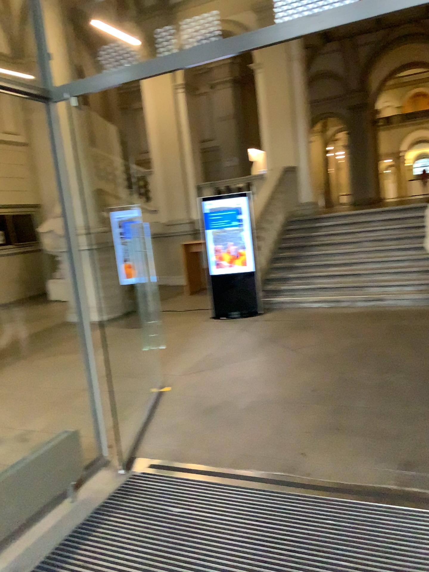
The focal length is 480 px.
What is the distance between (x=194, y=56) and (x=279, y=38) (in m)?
0.45

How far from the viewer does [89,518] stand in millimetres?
2506

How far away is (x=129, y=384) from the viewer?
14.9 feet

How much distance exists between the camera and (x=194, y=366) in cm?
490

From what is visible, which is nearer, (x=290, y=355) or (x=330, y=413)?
(x=330, y=413)

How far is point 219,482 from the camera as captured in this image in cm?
270

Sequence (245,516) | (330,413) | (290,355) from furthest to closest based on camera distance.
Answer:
1. (290,355)
2. (330,413)
3. (245,516)

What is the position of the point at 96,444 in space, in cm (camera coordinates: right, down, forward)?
(-80, 107, 318)

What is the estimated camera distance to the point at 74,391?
4.48 metres

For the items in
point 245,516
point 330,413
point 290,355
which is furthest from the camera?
point 290,355

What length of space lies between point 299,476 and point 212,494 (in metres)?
0.50

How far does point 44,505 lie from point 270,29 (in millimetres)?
2692

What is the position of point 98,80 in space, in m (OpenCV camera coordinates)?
(-0.66, -1.16, 2.70)

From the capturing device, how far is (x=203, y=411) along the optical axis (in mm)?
3730

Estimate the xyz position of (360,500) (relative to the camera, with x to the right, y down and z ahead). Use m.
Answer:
(0.73, 1.10, 2.41)

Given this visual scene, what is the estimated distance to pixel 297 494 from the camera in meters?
2.52

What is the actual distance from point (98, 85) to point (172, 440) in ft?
7.61

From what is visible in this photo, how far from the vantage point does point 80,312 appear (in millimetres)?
2953

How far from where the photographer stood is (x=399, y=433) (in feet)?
9.96

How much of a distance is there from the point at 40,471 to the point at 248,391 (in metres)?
1.99

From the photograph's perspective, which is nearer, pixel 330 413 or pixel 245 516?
pixel 245 516

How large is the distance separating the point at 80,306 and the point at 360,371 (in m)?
2.53
